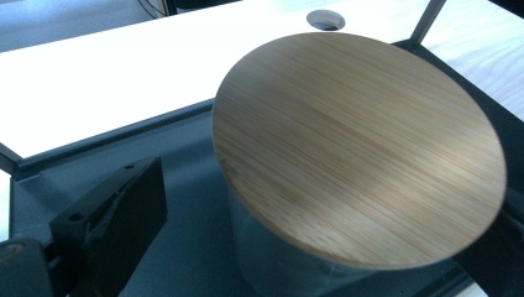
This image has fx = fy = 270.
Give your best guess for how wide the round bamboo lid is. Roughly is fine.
approximately 62 mm
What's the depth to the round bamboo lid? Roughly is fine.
approximately 59 mm
